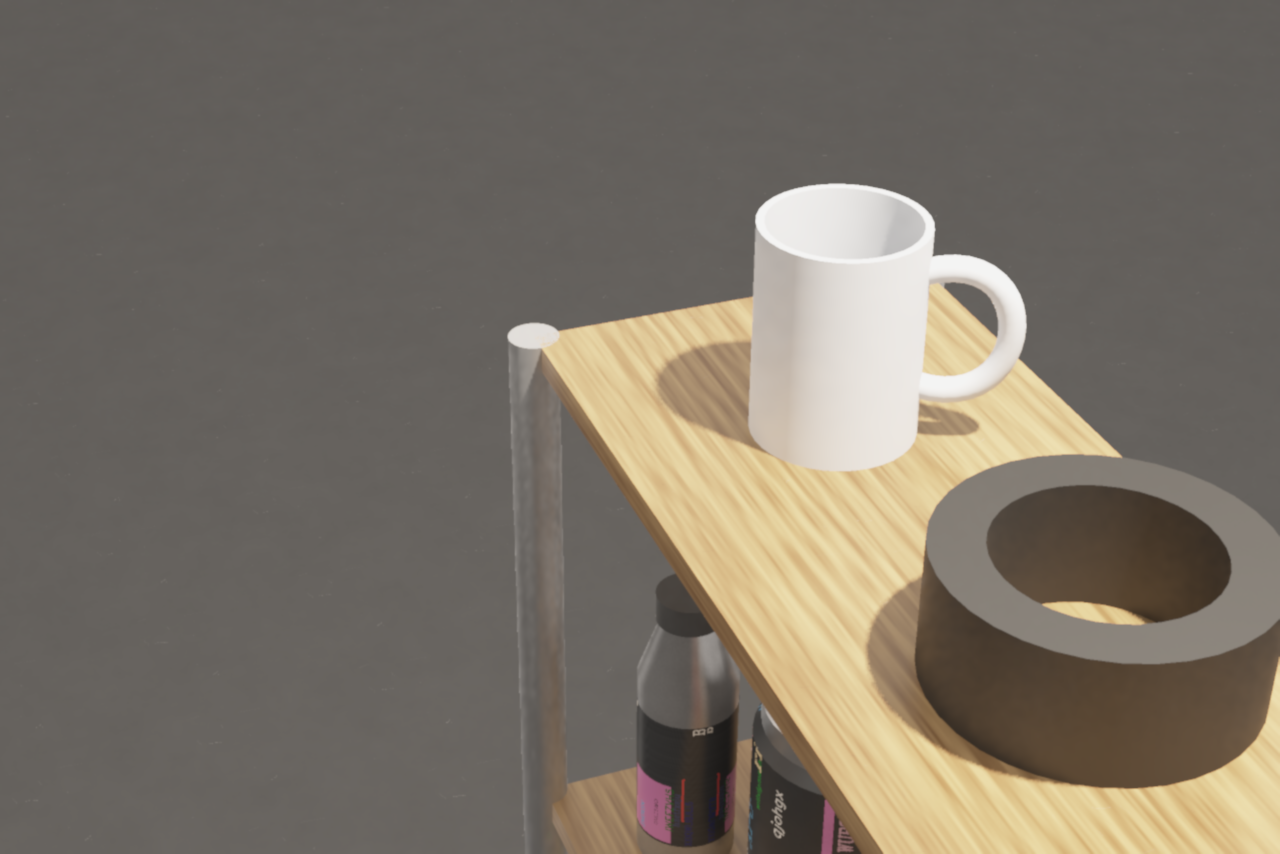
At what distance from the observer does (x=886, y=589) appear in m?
0.724

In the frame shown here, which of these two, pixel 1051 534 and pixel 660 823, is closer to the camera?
pixel 1051 534

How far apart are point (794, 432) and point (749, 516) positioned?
4.2 centimetres

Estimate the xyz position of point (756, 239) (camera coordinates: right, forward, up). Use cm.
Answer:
(4.3, 77.0, 6.9)

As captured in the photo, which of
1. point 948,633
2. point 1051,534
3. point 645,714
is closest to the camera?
point 948,633

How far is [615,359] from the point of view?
85.8 cm

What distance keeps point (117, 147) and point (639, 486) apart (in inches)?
88.18

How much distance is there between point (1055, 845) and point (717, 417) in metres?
0.257

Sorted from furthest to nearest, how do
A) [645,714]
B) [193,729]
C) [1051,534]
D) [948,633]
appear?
[193,729] → [645,714] → [1051,534] → [948,633]

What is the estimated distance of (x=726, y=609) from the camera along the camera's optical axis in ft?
2.343

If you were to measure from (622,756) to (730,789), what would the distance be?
2.825ft

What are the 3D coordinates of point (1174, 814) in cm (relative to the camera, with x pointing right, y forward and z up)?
(16.0, 62.8, -11.6)

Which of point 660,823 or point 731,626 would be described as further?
point 660,823

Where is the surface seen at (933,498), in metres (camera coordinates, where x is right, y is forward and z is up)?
(0.108, 0.772, -0.026)

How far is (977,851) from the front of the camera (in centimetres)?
61.4

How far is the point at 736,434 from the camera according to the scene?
2.656 feet

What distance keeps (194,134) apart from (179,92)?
0.510 feet

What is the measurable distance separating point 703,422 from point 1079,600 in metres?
0.171

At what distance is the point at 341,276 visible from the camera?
2546 mm

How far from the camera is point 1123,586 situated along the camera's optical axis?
0.710m

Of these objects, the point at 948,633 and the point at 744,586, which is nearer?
the point at 948,633

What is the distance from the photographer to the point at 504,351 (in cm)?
239.2

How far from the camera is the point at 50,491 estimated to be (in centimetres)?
214.3
